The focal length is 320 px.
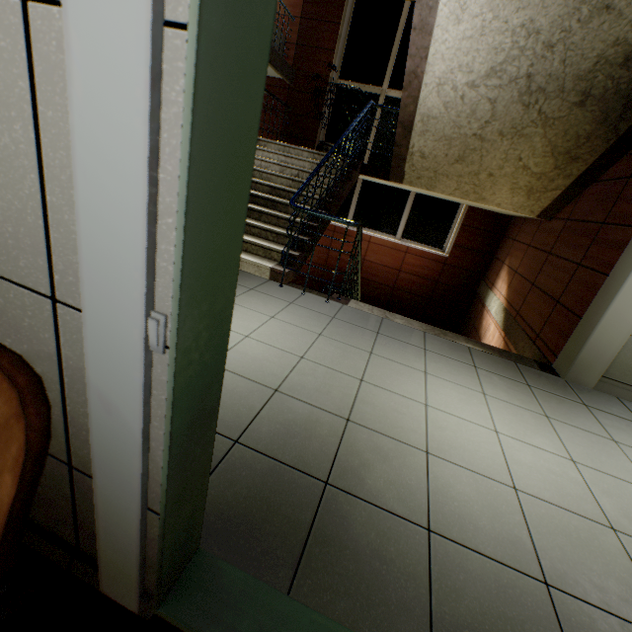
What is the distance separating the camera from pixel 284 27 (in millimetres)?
7461

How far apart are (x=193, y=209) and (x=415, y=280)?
840 cm

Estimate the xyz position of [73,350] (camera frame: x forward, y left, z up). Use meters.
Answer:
(0.69, 0.53, -0.07)

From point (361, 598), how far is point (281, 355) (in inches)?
62.8

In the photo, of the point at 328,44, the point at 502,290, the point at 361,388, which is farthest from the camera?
the point at 328,44

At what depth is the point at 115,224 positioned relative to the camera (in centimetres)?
52

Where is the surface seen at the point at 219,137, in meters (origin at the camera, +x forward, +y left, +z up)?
(0.52, 0.16, 0.29)

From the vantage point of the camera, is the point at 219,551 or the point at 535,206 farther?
the point at 535,206

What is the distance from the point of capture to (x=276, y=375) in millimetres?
2230

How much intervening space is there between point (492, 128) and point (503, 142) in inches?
10.7

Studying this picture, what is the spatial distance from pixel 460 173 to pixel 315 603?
5.46 metres

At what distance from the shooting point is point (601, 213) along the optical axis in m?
3.75

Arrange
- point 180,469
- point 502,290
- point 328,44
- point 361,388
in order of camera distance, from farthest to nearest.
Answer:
point 328,44
point 502,290
point 361,388
point 180,469

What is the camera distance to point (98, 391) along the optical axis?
0.67m

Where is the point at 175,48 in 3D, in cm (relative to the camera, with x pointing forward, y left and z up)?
(42, 19, 36)

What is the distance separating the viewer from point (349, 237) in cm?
855

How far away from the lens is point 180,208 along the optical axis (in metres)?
0.50

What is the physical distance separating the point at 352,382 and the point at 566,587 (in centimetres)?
146

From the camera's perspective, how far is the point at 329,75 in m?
7.50

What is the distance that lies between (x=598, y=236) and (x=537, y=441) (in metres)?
2.85

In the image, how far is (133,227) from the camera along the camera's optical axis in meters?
0.51

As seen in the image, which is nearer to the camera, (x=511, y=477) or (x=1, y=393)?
(x=1, y=393)

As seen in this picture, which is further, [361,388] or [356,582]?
[361,388]
